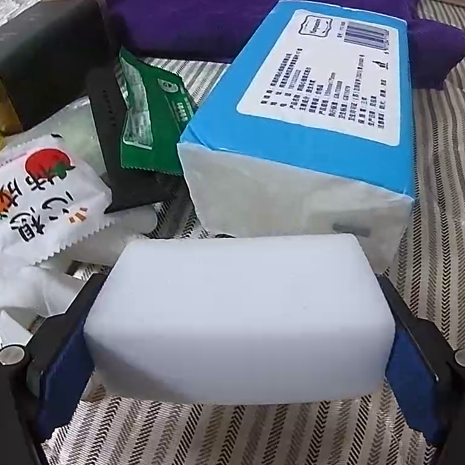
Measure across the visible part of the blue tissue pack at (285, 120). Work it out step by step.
Real size ≈ 8.5 cm
Edges: (203, 102), (414, 150)
Size in the image = √((414 − 203)² + (150 − 102)²) = 216 px
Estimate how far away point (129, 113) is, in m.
0.203
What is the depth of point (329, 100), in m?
0.146
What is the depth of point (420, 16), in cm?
35.5
